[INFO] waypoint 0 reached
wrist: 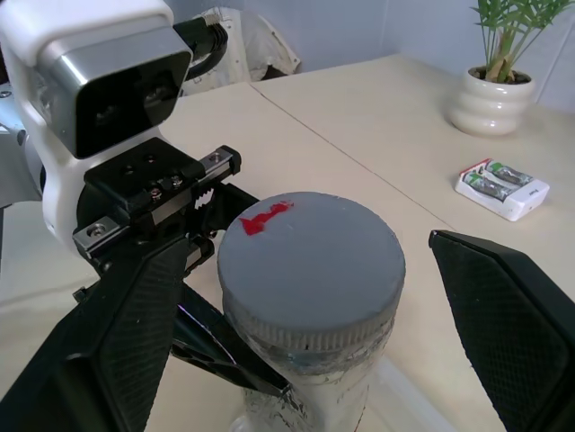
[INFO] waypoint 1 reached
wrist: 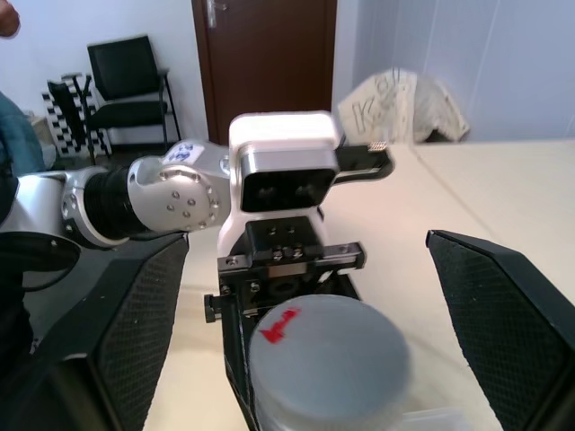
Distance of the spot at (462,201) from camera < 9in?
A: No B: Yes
A

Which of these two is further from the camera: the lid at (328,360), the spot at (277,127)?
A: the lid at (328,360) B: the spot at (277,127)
B

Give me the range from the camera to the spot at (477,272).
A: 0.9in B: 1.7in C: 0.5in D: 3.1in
D

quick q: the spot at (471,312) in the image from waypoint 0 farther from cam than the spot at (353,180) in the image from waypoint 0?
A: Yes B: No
B

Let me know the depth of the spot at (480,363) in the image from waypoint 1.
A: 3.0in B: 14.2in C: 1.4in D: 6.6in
A

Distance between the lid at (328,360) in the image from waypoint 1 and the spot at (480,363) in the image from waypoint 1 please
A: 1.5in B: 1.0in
A

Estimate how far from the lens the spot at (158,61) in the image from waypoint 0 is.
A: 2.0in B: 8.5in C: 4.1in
C

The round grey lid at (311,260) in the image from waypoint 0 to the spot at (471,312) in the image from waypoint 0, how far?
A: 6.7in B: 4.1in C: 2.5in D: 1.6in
D

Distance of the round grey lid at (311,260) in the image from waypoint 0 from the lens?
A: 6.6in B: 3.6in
B

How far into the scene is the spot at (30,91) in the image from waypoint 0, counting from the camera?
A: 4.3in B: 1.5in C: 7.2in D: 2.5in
A

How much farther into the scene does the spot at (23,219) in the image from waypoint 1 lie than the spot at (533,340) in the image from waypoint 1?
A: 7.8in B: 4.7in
A

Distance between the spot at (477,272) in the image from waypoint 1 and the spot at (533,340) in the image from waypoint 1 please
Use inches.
0.8in.

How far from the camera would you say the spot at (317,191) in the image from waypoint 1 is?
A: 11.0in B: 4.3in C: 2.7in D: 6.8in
D

